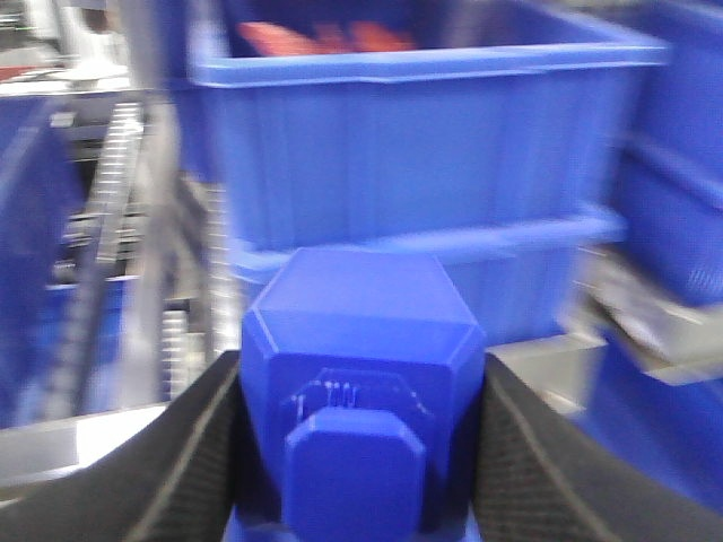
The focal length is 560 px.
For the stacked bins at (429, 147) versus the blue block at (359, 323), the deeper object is the stacked bins.
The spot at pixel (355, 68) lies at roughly 39.1cm from the camera.
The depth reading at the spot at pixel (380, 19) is 84.7cm.
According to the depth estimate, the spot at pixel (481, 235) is 49.8cm from the camera.
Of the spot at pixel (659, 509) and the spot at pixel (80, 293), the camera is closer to the spot at pixel (659, 509).
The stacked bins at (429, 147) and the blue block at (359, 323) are 36.4cm apart.
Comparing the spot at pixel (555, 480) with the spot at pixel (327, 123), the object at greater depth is the spot at pixel (327, 123).
